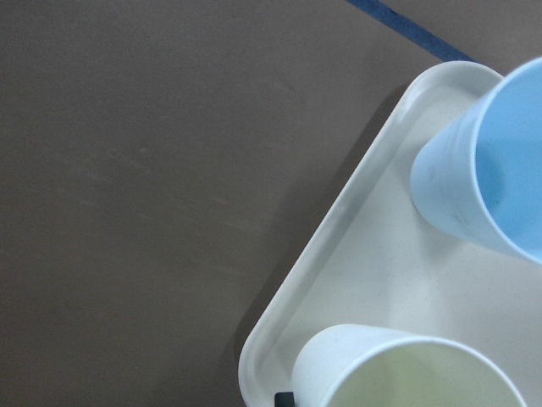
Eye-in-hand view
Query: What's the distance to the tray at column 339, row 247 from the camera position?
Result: ~8 inches
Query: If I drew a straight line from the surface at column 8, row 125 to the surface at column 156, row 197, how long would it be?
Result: ~4 inches
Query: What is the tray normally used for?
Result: Carrying or holding items
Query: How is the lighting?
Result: The lighting is rather dim, with soft shadows beside the tray.
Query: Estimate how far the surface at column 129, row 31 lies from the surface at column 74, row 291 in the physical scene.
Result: ~6 inches
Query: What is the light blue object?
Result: It is a light blue cup.
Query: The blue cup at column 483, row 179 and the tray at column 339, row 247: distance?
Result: ~3 inches
